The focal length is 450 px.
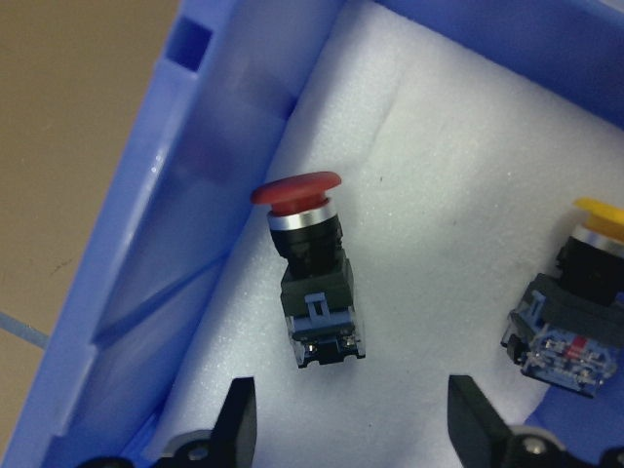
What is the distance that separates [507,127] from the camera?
20.1 cm

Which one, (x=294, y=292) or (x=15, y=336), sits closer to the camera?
(x=294, y=292)

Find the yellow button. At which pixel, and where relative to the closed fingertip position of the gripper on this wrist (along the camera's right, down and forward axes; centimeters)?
(579, 301), offset (9.5, -3.1, 2.2)

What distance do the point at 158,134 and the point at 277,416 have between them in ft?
0.572

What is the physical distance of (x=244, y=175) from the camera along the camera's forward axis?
0.598ft

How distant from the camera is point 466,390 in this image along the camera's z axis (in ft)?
0.455

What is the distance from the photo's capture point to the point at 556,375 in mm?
189

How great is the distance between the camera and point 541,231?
20.7 centimetres

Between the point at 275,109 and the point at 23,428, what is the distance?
13.4 cm

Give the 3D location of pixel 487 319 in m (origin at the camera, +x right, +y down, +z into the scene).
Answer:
(0.082, 0.041, 0.216)

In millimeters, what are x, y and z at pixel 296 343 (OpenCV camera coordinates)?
(-8, 46, 189)

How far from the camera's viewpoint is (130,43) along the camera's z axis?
0.238 metres

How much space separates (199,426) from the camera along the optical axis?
238 millimetres

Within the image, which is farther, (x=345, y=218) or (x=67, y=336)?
(x=345, y=218)

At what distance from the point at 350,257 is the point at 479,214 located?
0.063 meters

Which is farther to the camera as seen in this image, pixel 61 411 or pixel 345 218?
pixel 345 218

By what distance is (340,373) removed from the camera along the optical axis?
22.7 cm

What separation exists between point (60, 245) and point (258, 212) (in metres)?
0.128
